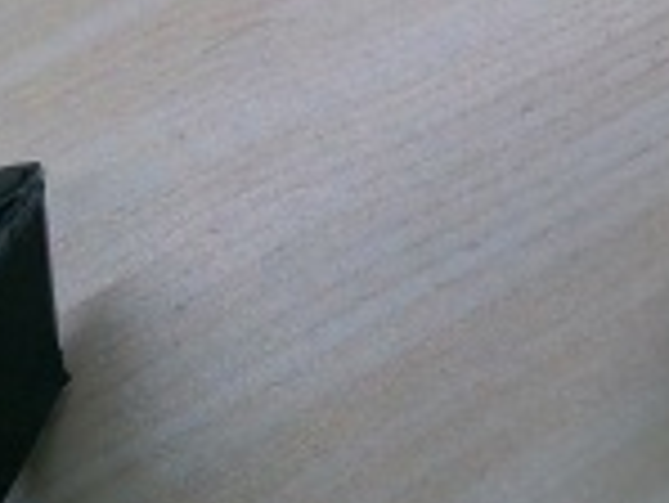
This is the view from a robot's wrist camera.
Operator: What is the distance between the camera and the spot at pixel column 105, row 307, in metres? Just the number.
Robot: 0.108
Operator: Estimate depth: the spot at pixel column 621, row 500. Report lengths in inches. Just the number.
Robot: 3.9
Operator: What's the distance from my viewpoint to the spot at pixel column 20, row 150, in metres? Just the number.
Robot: 0.116
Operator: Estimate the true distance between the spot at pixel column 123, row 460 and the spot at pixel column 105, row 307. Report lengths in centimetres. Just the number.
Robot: 1.7
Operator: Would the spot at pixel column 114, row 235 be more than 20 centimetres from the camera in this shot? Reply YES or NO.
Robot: NO
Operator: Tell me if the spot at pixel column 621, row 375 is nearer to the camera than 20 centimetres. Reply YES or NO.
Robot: YES
